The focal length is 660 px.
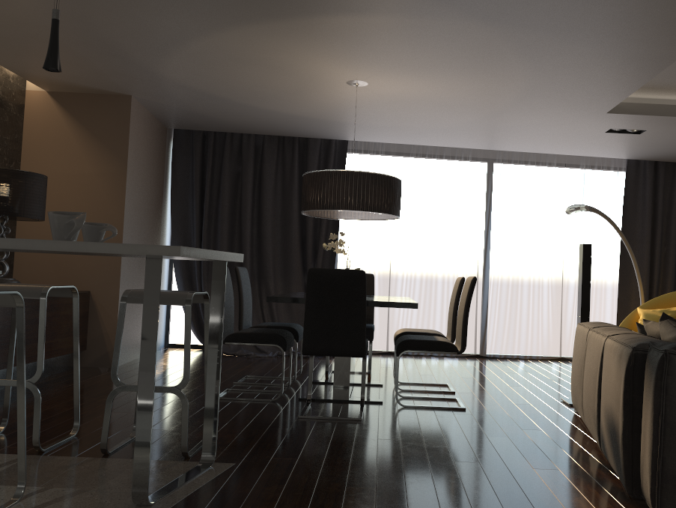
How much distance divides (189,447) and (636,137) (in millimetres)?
5401

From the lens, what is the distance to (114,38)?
4.75m

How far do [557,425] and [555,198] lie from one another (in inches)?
176

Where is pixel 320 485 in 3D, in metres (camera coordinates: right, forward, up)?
(-0.08, 2.90, -1.01)

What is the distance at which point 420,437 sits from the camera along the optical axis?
381cm

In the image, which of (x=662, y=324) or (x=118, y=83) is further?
(x=118, y=83)

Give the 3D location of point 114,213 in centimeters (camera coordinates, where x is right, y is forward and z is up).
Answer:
(-204, 623, 37)

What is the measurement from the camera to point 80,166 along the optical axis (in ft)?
20.6

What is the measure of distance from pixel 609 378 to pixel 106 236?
15.4 feet

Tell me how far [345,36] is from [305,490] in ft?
9.48

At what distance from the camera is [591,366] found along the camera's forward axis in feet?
12.4

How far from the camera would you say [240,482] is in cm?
292

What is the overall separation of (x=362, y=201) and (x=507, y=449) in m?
2.15

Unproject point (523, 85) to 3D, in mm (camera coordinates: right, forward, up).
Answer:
(1476, 5127, 1337)

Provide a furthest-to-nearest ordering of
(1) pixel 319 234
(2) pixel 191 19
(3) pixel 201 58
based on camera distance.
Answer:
(1) pixel 319 234
(3) pixel 201 58
(2) pixel 191 19

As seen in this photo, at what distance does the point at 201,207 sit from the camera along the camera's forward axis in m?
7.89

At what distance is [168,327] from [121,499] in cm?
545

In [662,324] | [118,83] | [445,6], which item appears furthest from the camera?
[118,83]

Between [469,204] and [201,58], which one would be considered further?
[469,204]

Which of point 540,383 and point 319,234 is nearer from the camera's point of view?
point 540,383

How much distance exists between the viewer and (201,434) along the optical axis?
3.75 meters

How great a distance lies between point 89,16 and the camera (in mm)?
4369

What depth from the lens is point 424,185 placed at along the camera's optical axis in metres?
8.11
